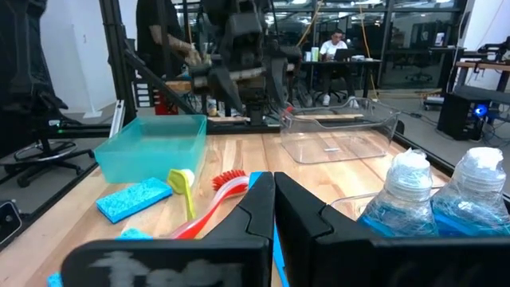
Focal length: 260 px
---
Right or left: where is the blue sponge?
Left
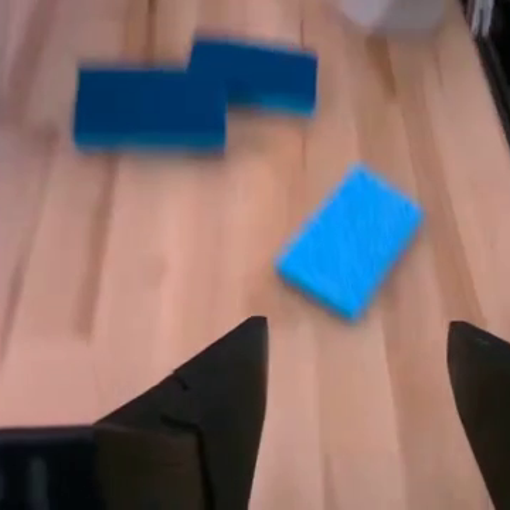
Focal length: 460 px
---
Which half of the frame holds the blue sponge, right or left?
Right
